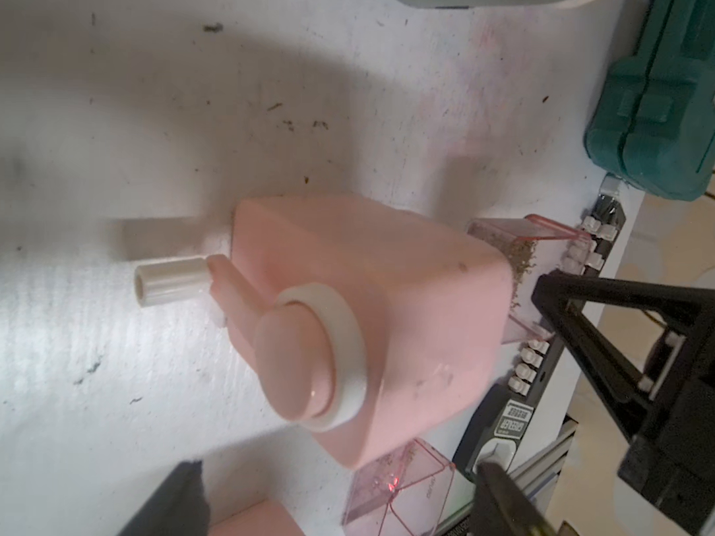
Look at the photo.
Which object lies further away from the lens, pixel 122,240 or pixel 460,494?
pixel 460,494

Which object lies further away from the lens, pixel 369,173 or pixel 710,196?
pixel 710,196

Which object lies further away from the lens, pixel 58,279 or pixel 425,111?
pixel 425,111

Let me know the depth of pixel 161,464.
approx. 168 mm

